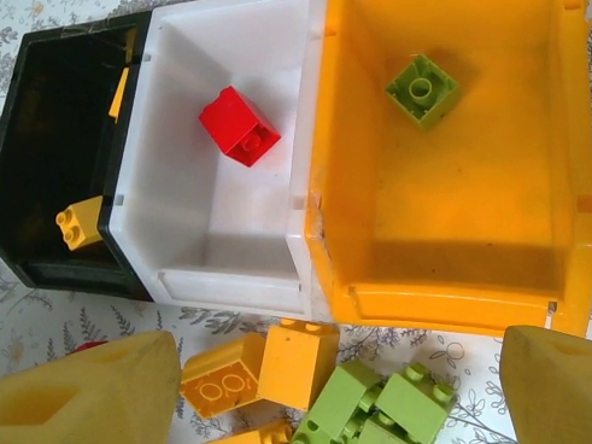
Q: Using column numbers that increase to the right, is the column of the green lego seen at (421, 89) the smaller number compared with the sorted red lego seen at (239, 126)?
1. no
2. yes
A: 1.
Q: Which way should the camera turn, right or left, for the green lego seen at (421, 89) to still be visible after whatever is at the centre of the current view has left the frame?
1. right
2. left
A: 1.
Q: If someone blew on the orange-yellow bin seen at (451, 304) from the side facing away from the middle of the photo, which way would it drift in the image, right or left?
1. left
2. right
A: 1.
